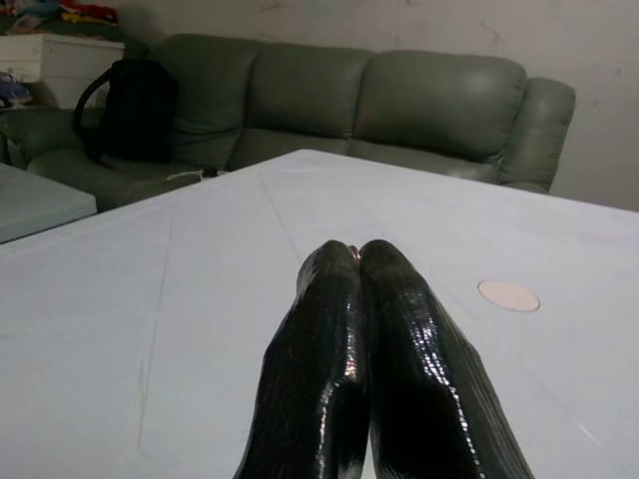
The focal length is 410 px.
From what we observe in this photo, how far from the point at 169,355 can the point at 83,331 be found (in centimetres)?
5.8

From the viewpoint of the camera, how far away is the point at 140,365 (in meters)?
0.222

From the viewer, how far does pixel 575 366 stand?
0.257m

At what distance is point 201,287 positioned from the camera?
0.982ft

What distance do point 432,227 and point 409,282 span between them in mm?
405

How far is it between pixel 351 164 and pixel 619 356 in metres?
0.577

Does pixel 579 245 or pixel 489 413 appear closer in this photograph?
pixel 489 413

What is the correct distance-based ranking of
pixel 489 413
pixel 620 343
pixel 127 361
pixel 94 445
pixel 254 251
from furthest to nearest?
pixel 254 251
pixel 620 343
pixel 127 361
pixel 94 445
pixel 489 413

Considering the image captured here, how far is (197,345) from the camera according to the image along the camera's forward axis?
24.0cm

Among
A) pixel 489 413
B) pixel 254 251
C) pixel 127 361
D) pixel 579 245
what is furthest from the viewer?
pixel 579 245

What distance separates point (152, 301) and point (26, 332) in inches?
2.79

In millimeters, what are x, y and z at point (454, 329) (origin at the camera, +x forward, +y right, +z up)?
(67, 23, -15)

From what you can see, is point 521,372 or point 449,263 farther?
point 449,263

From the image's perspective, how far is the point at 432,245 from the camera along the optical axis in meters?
0.412

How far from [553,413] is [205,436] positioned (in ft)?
0.600

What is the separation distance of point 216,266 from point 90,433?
6.40 inches

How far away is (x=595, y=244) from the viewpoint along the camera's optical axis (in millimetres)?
462

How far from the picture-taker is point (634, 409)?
0.227m

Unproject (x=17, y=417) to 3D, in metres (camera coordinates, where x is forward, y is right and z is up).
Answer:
(0.186, -0.137, -0.082)

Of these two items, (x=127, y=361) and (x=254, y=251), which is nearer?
(x=127, y=361)

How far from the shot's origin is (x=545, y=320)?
0.302 m

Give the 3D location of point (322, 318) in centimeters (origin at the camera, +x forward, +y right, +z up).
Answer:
(6.5, 0.1, -1.3)

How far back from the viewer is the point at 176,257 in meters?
0.337
